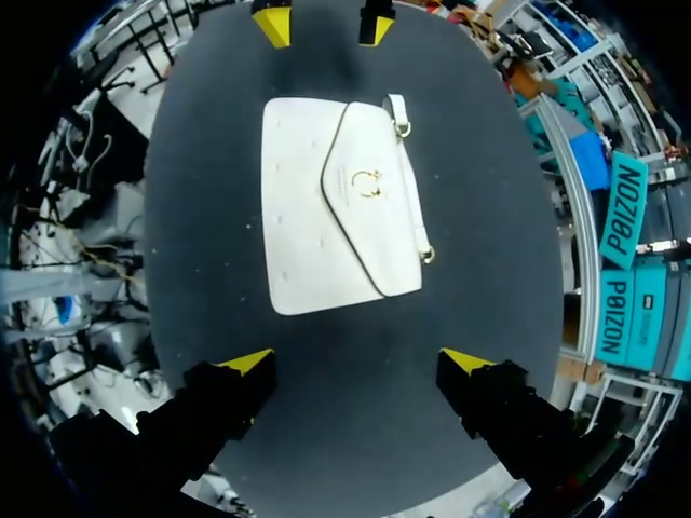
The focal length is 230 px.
- how much deeper in the frame is the surface at (549, 312) than the surface at (360, 136)
[cm] Round it.
- The surface at (549, 312) sits 14 cm further back.
- How far is the surface at (293, 153) from me, looking through this camera, in cm? Round it.
- About 17 cm from the camera.
- From where the camera is, is the bag at (336, 216) the more distant one compared to the surface at (433, 141)? Yes or no?
- no
- I need to know which of the surface at (327, 78) and the surface at (503, 155) is farther from the camera.
- The surface at (503, 155).
- Can you tell how far the surface at (507, 329) is from the camera, in cm? Round it.
- Looks like 29 cm.
